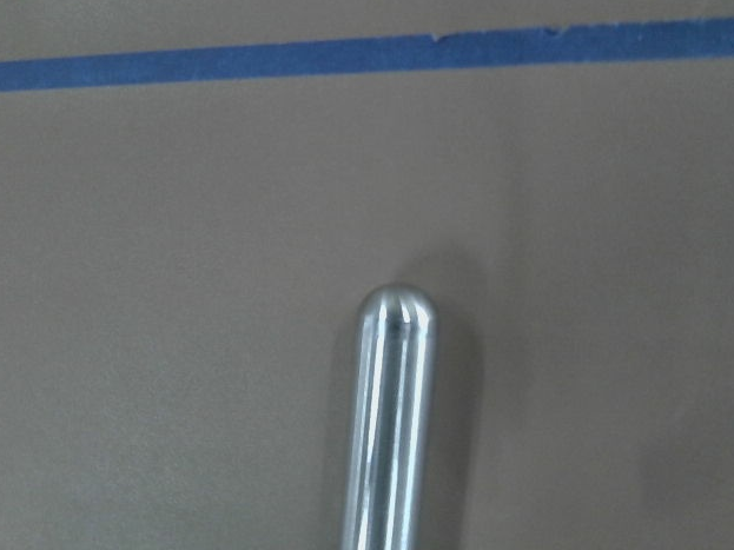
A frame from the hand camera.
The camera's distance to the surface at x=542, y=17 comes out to 150 millimeters.
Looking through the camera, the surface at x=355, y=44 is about 160 millimeters away.
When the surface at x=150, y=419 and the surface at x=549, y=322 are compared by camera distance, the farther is the surface at x=150, y=419.
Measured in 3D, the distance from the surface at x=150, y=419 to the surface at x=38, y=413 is 47 millimeters.
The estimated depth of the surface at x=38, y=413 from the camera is 203 millimeters.
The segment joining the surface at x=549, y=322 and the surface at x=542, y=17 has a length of 85 millimeters.
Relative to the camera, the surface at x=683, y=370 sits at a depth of 155 millimeters.
